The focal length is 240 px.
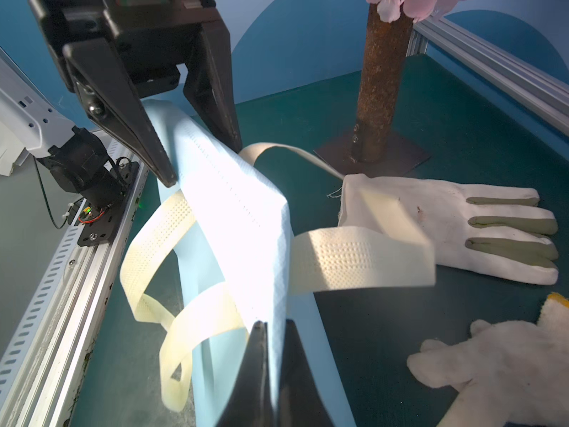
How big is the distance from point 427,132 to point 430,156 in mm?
66

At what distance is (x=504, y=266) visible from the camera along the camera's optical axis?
314 millimetres

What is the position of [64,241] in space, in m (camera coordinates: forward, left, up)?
(0.442, 0.438, -0.051)

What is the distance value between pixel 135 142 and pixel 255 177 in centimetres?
8.0

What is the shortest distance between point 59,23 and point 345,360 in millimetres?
355

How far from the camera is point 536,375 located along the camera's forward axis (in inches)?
9.99

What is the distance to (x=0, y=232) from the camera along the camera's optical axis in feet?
1.58

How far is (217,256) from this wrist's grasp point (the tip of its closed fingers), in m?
0.04

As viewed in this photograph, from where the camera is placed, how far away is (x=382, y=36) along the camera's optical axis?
0.929 feet

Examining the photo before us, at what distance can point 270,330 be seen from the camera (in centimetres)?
7.7

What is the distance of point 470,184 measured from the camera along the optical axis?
15.22 inches

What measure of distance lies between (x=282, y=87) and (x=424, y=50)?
375mm

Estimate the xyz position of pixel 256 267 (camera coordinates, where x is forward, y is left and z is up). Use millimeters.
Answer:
(90, 11, -18)

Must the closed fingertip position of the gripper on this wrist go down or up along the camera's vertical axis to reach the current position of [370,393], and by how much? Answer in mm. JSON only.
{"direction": "down", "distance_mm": 127}

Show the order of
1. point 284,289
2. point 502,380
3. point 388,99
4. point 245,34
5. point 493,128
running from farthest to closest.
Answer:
1. point 245,34
2. point 493,128
3. point 388,99
4. point 502,380
5. point 284,289

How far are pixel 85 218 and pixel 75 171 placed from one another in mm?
126

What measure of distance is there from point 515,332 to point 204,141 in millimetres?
349

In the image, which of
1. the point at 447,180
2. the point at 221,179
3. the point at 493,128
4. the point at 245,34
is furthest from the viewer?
the point at 245,34

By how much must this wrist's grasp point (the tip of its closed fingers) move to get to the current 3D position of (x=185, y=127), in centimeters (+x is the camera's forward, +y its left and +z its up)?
(4.7, 5.5, 9.6)

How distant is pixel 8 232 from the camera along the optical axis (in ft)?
1.57

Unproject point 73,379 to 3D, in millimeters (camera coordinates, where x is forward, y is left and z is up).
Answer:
(305, 281, -206)

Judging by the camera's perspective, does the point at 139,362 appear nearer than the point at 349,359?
No

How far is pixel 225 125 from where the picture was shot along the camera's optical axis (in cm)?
16.2

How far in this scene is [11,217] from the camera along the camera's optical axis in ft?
1.66

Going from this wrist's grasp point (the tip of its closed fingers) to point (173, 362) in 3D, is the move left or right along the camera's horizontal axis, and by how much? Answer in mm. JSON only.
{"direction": "left", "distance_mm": 59}

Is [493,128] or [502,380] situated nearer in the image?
[502,380]

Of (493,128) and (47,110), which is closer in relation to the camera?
(47,110)
